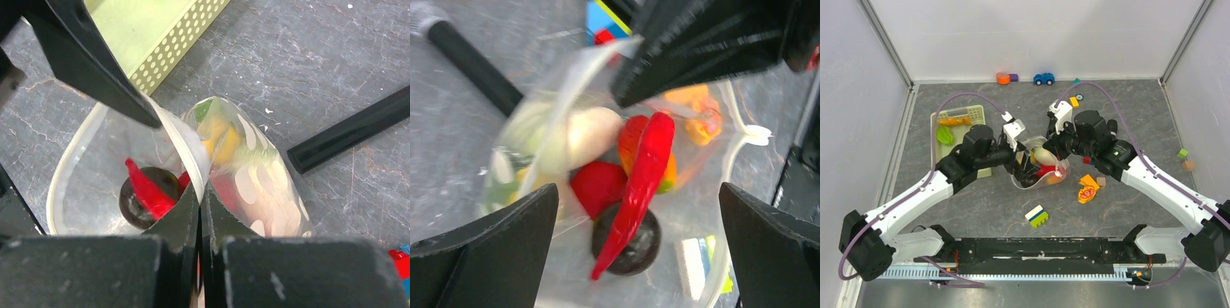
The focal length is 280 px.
Q1. How far is point (806, 292) away from point (787, 15) in mm? Number only.
A1. 94

Q2. How far is point (677, 200) away from point (711, 260) in mm? Number only.
A2. 84

Q3. How far is point (439, 151) away from point (696, 20) in mm? Number only.
A3. 353

Q4. Need depth of point (677, 200) from the camera. In mm, please. Number only.
A4. 360

Q5. I need to know which is nearer the camera, point (806, 292) or point (787, 15).
A5. point (806, 292)

Q6. I want to know how far point (711, 260) is from the camera. In mm, please. Number only.
A6. 311

